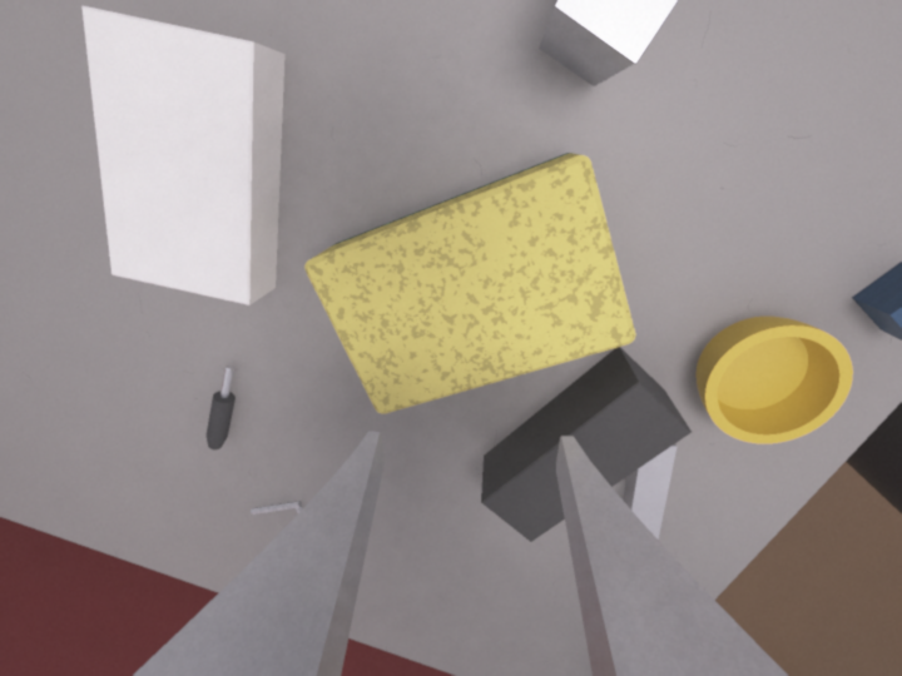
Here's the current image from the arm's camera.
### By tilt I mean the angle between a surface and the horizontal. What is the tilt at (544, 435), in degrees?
90 degrees.

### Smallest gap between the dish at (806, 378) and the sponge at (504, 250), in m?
0.039 metres.

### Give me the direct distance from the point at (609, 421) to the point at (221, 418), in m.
0.184 metres.

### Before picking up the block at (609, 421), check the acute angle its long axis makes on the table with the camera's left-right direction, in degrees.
48 degrees.

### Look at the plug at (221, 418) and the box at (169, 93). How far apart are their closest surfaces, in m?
0.044 metres.

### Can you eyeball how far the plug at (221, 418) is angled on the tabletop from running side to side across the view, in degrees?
70 degrees.

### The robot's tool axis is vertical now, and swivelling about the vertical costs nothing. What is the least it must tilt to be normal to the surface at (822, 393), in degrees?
85 degrees.

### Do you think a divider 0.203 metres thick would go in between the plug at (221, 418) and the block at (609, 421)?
No.

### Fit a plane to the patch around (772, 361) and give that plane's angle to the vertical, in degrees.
90 degrees.

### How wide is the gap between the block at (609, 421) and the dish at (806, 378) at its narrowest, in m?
0.011 metres.

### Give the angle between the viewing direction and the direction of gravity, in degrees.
24 degrees.

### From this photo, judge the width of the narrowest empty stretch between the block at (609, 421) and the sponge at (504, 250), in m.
0.015 metres.

